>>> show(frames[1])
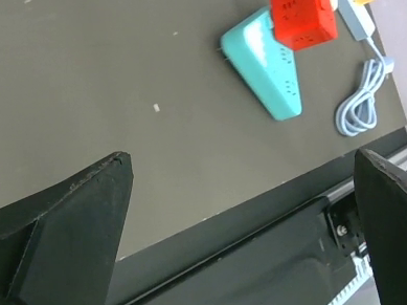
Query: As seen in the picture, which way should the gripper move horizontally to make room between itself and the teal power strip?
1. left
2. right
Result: 1
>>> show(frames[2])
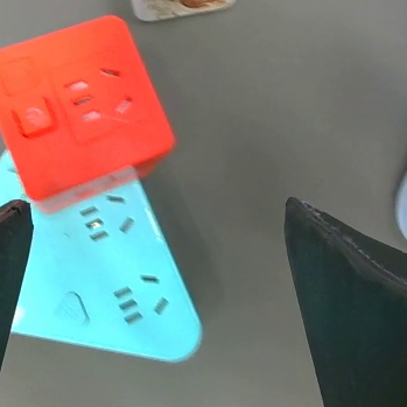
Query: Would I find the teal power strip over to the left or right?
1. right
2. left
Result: 2
